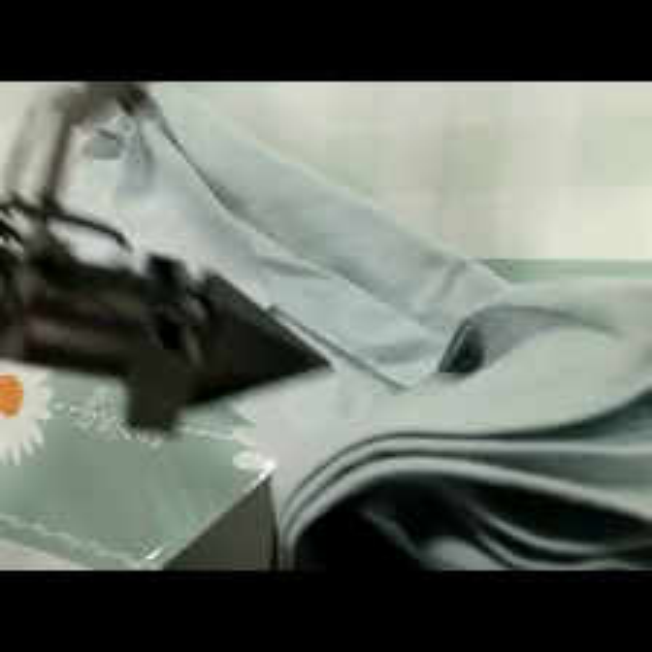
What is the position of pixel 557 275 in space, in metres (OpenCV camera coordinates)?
(0.157, -0.050, 0.381)

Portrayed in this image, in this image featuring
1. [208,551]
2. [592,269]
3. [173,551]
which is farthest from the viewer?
[173,551]

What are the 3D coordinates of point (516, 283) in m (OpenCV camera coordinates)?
(0.137, -0.046, 0.392)

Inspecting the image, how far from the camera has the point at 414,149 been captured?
424mm

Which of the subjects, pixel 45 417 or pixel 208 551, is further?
pixel 45 417

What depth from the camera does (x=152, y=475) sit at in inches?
21.27

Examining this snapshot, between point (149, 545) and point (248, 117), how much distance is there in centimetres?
34.2

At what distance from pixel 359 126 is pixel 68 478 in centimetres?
38.4

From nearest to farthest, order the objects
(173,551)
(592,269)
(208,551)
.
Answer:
1. (208,551)
2. (592,269)
3. (173,551)

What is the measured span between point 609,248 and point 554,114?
0.274 ft

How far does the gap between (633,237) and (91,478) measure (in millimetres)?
447

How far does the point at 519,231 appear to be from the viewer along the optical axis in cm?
39.2

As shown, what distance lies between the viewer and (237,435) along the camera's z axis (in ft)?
1.625

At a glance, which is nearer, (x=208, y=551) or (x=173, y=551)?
(x=208, y=551)

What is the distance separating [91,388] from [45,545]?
0.506 feet

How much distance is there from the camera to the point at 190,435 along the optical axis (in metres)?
0.519

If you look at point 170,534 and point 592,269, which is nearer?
point 592,269

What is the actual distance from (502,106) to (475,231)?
0.074m

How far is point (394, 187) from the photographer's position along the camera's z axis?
0.430 metres

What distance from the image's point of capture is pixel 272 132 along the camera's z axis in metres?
0.476

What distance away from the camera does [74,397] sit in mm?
586

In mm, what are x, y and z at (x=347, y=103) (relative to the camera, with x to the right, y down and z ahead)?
(43, -173, 447)

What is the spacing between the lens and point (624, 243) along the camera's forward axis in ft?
1.194
